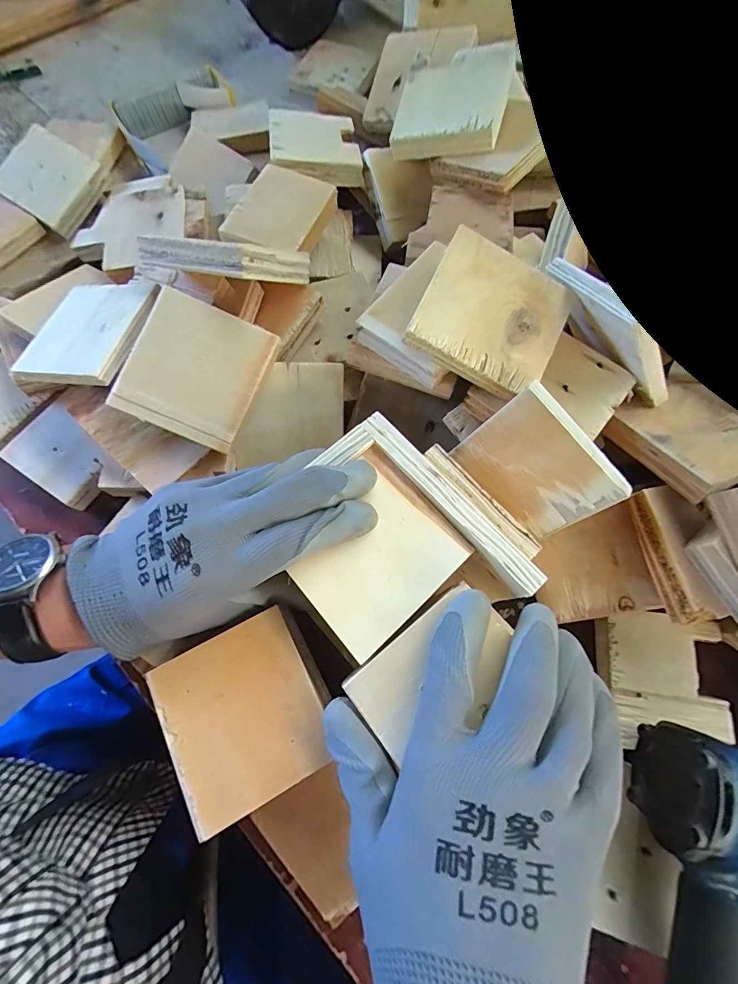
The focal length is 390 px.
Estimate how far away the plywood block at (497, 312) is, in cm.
25.4
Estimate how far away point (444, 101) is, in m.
0.333
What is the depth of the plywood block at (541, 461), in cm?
24.9
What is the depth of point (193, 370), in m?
0.266
